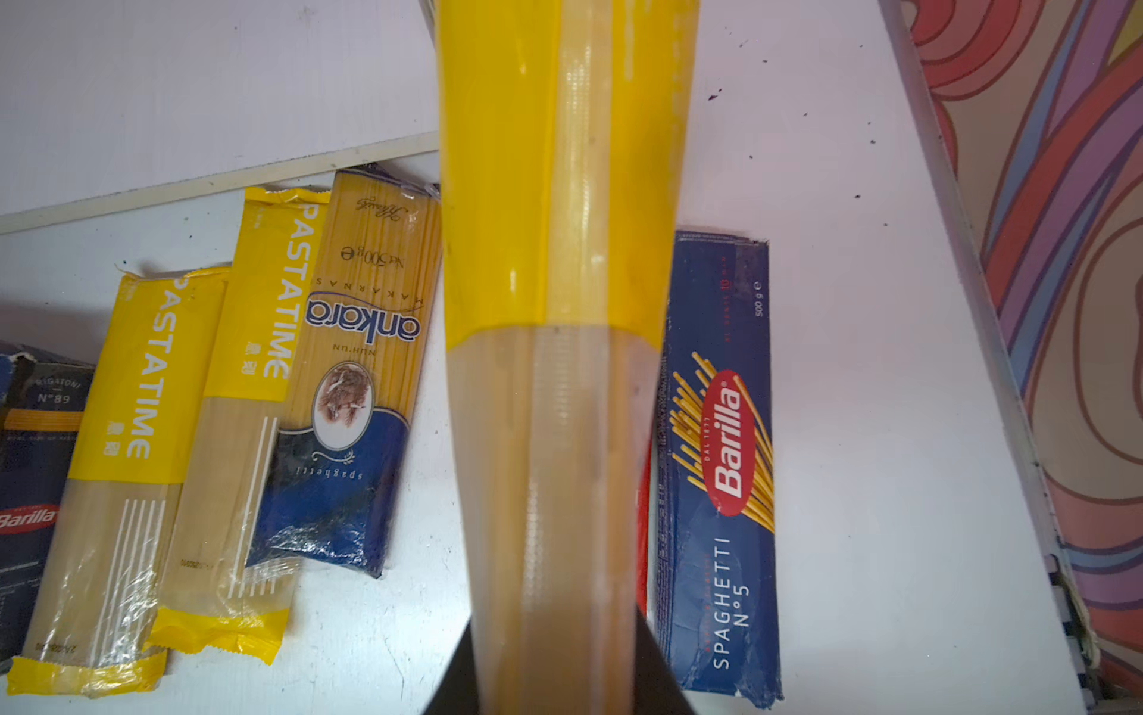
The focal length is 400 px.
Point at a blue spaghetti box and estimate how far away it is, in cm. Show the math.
Pixel: (712, 582)
Endpoints: (653, 472), (772, 468)
Span in pixels = √((772 − 653)² + (472 − 468)²) = 119 px
Real span ≈ 7.2 cm
Depth = focal length × real span / span in pixels = 400 × 7.2 / 119 = 24.2 cm
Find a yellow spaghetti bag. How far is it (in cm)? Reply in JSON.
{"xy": [224, 604], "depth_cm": 25.5}
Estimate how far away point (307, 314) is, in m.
0.281
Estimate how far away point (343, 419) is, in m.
0.273
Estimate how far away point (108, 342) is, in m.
0.295
